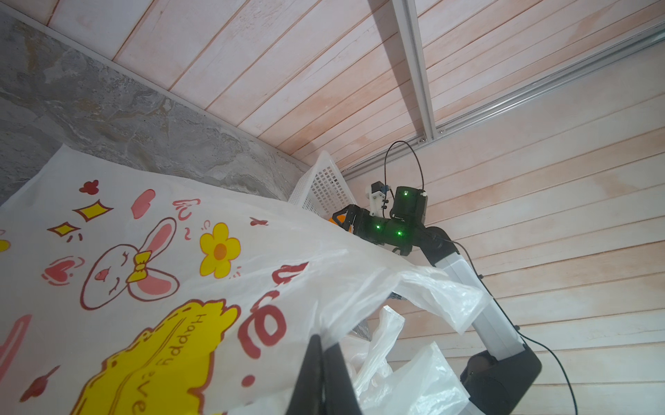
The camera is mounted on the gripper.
How do the point at column 525, row 208 and the open plastic bag at column 144, row 269 compare, which is closer to the camera?
open plastic bag at column 144, row 269

Estimate how far from the lens the point at column 479, row 368 is. I need it in centimeters. Just the number.
43

Can you tell me which is farther away, the point at column 259, row 66 or the point at column 565, row 16?
point at column 565, row 16

Is the point at column 183, row 21 further away from the camera than the point at column 198, row 92? Answer yes or no.
no

Give the depth of the point at column 458, row 47 relative to the camera. I need it in centimeters. Just the number.
50

Please give distance of the point at column 259, row 66 from the open plastic bag at column 144, row 269. I need it in centimeters. Just the number.
37

Say how far the point at column 479, row 368 is from the point at column 565, row 16. I need it in centimeters. Just the number.
69

